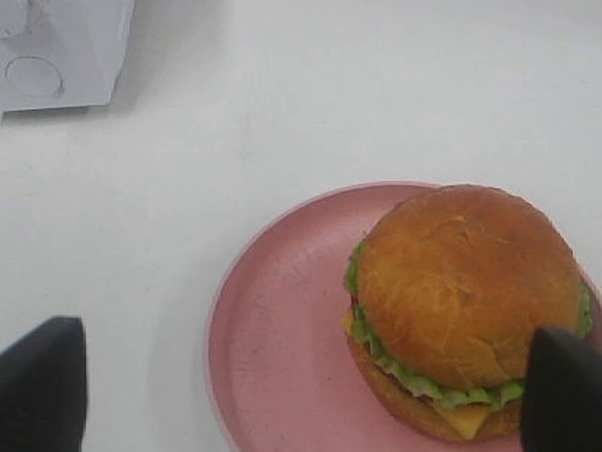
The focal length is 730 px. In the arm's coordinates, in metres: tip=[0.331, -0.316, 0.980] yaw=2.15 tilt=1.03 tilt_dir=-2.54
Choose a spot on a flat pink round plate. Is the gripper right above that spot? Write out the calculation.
Flat pink round plate: at (283, 371)
Spot straight below the gripper: below the image
Error right in the image ≈ -0.018 m
Error up in the image ≈ 0.112 m
Image right, in the arm's axes = (cos(yaw), sin(yaw)) = (cos(2.15), sin(2.15)) = (-0.547, 0.837)
Image up, in the arm's axes = (-sin(yaw), cos(yaw)) = (-0.837, -0.547)
Move = error right · image right + error up · image up = -0.018 · (-0.547, 0.837) + 0.112 · (-0.837, -0.547) = (-0.084, -0.076) m
New position = tip + move = (0.331, -0.316) + (-0.084, -0.076) = (0.247, -0.392) m
Length of the move = √((-0.084)² + (-0.076)²) = 0.113 m
Lined up (within 0.02 m)? 0.113 ≥ 0.02, so no
